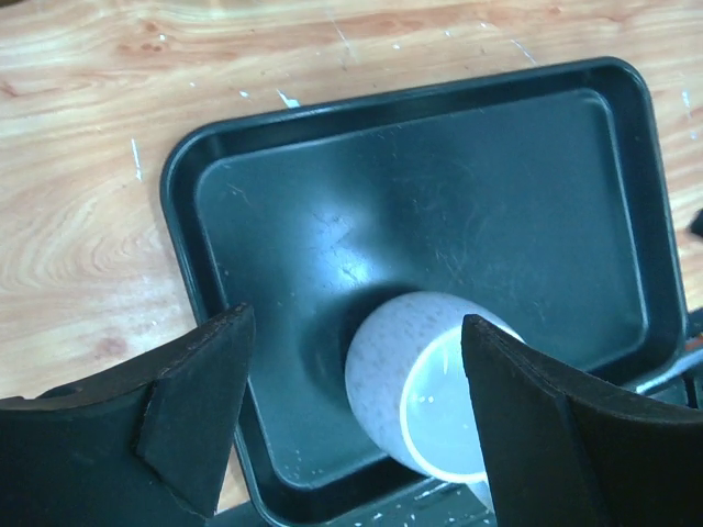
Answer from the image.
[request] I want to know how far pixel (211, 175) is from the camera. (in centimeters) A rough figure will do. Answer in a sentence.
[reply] Relative to the camera, pixel (211, 175) sits at a depth of 25 centimeters.
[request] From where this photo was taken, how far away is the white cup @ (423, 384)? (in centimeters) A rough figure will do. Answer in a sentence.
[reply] From the lens, the white cup @ (423, 384) is about 23 centimeters away.
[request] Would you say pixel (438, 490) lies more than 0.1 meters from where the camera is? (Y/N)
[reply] Y.
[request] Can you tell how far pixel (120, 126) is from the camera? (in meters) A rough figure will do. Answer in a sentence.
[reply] Looking through the camera, pixel (120, 126) is about 0.23 meters away.
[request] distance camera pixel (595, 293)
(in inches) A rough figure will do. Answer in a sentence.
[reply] Relative to the camera, pixel (595, 293) sits at a depth of 13 inches.
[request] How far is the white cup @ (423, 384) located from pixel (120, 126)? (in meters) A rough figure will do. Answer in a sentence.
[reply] From the white cup @ (423, 384) to pixel (120, 126) it is 0.21 meters.
